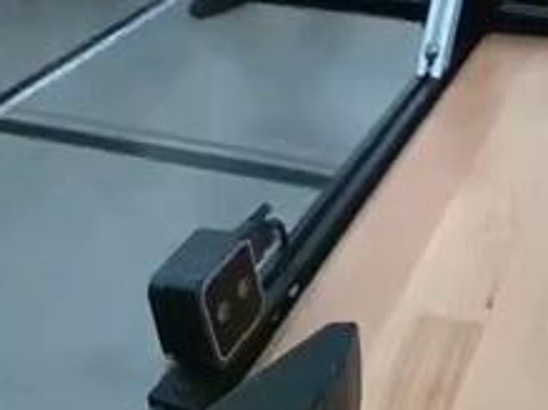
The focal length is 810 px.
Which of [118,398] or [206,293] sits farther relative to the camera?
[118,398]

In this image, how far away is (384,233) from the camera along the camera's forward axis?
1.532 ft

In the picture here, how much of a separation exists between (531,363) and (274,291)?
13.5 cm

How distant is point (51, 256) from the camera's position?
1859 mm

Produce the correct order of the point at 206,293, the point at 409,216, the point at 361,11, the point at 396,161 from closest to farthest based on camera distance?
1. the point at 206,293
2. the point at 409,216
3. the point at 396,161
4. the point at 361,11

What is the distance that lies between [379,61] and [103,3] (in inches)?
45.70

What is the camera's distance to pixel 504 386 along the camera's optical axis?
0.357 meters

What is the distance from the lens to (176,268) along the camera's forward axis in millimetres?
368

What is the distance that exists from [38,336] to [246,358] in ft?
4.362

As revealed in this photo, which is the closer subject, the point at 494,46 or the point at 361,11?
the point at 494,46

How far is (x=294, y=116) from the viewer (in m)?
2.292

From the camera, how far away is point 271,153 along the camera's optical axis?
2.141 m

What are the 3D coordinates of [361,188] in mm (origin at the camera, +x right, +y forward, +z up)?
(55, 503, 10)

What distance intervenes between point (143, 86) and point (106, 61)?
0.258 metres

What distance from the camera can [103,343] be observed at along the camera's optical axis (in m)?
1.600

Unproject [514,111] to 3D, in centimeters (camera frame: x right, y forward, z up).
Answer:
(17.4, 57.3, 6.9)

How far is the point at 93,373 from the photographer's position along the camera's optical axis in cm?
153.1

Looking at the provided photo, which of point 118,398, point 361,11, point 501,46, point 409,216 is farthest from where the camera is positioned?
point 118,398

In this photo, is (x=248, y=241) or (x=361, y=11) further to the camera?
(x=361, y=11)

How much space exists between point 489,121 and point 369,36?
87.81 inches

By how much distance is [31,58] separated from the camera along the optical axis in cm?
279.6

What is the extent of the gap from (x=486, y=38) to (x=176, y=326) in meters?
0.434

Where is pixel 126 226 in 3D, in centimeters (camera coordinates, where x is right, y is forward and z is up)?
(-31.7, 192.8, -4.8)
